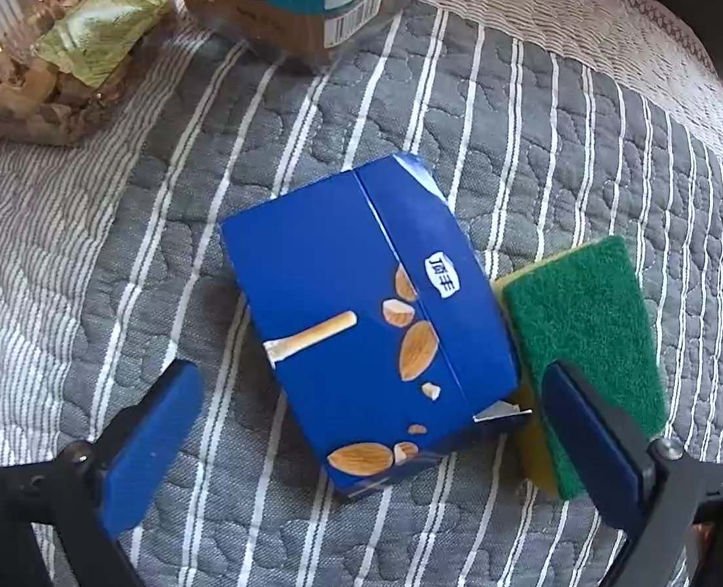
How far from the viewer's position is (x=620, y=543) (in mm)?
144

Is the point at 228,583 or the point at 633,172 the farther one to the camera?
the point at 633,172

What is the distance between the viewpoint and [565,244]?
160 mm

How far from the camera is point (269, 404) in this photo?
13.4 centimetres

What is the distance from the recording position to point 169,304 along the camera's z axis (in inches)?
5.18

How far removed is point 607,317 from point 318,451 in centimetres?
10.6

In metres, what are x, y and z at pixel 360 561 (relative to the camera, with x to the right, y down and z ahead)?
(-0.001, 0.101, 0.128)

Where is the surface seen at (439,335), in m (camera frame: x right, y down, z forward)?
(0.022, 0.012, 0.113)

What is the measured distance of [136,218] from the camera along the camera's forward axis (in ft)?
0.44

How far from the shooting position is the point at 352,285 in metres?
0.11

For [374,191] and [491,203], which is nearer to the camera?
[374,191]

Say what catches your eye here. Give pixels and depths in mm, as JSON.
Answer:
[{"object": "striped quilt", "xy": [553, 133], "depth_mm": 163}, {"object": "blue snack box", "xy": [369, 324], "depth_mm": 112}]

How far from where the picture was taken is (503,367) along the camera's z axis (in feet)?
0.37

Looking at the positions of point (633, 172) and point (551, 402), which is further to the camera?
point (633, 172)

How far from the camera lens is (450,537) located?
0.444 feet

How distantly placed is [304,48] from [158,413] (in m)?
0.14

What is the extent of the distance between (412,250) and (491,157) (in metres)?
0.07

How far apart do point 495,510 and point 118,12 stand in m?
0.26
